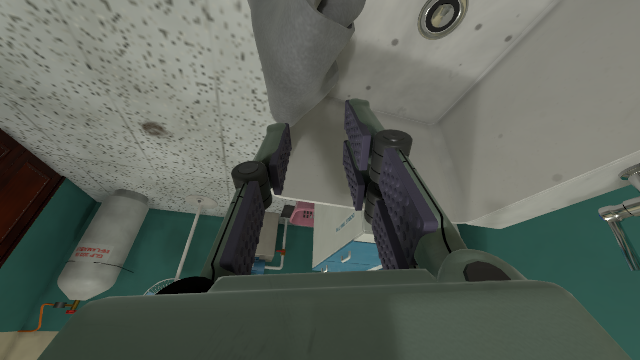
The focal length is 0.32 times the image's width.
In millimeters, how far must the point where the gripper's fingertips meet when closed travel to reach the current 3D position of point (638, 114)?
490

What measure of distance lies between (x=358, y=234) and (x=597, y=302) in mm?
671

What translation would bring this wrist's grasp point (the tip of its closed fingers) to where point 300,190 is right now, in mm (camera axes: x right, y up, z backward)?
(-39, -40, -336)

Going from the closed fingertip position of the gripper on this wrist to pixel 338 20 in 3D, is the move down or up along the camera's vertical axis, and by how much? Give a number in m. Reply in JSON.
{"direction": "up", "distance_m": 0.128}

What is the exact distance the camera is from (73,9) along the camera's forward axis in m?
0.93

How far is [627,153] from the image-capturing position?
0.32m

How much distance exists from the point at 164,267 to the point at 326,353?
301.2cm

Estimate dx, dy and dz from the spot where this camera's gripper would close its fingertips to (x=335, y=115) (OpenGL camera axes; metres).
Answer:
(0.042, 0.153, -0.466)

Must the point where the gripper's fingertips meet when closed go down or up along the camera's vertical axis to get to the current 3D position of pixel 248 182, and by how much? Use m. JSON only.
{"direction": "down", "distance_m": 0.019}

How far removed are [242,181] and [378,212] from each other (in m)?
0.06

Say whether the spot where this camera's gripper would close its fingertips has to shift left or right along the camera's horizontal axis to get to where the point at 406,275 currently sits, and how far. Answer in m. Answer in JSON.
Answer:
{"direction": "right", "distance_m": 0.018}

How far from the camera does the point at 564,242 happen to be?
0.69 meters

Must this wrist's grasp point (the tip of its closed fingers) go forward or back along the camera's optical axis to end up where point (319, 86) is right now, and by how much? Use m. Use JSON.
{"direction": "forward", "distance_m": 0.106}

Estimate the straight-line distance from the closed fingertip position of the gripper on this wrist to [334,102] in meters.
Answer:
0.53

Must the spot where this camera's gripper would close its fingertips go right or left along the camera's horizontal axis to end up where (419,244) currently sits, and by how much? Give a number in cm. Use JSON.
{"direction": "right", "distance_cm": 2.7}

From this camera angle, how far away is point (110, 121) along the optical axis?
1.46m

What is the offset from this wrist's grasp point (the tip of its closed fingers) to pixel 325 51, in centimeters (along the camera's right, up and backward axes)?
(0.6, 9.4, -6.6)

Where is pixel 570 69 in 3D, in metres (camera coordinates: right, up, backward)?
(0.437, 0.193, -0.391)

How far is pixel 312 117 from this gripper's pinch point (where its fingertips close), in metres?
0.46

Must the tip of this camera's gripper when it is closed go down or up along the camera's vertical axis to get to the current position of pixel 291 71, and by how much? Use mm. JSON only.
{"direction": "up", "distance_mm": 78}
